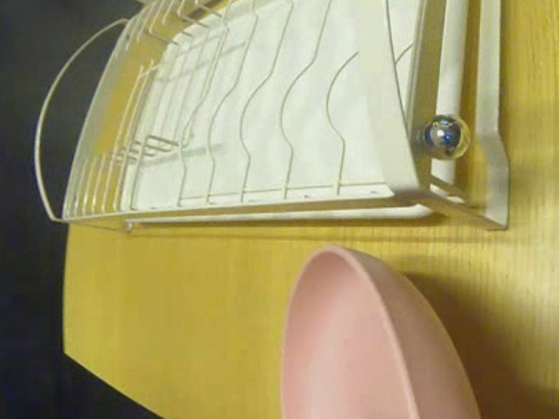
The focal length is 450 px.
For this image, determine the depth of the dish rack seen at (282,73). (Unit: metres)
0.361m
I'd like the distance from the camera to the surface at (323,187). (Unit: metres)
0.297m
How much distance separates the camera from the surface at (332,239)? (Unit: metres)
0.289m
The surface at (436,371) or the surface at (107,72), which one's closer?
The surface at (436,371)
